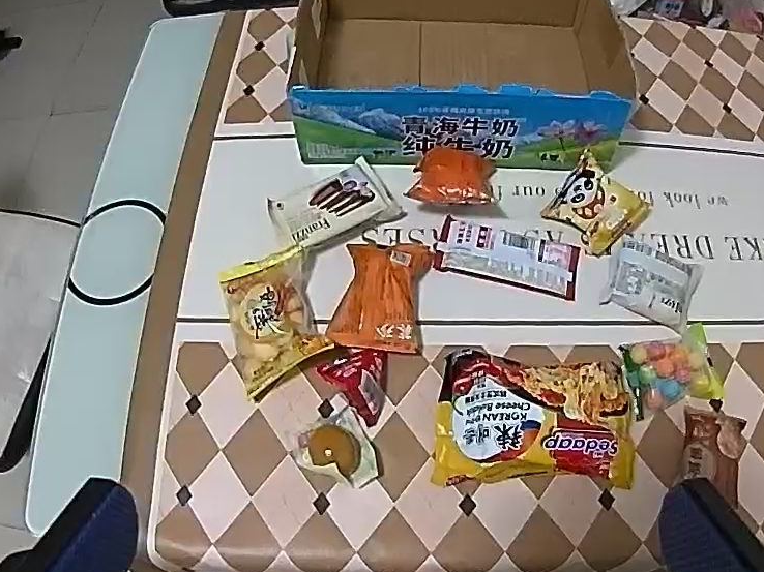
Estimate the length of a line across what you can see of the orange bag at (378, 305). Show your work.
Actual size ≈ 9.3 cm
Edges: (372, 348), (389, 244)
Size in pixels = √((389 − 372)² + (348 − 244)²) = 105 px
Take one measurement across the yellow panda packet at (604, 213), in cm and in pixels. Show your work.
Actual size ≈ 8.0 cm
Edges: (564, 182), (629, 233)
Size in pixels = √((629 − 564)² + (233 − 182)²) = 83 px
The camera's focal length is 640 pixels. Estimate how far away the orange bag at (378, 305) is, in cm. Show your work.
Distance = focal length × actual size / size in pixels = 640 × 9.3 / 105 = 56.7 cm
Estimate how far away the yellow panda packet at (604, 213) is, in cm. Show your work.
Distance = focal length × actual size / size in pixels = 640 × 8.0 / 83 = 61.7 cm
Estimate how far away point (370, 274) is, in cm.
54.9
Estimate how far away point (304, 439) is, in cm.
49.9
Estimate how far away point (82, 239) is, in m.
0.608
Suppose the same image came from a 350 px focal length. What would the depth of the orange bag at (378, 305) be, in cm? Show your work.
Distance = focal length × actual size / size in pixels = 350 × 9.3 / 105 = 31.0 cm
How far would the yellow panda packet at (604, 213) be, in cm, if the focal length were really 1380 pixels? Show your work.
Distance = focal length × actual size / size in pixels = 1380 × 8.0 / 83 = 133.0 cm
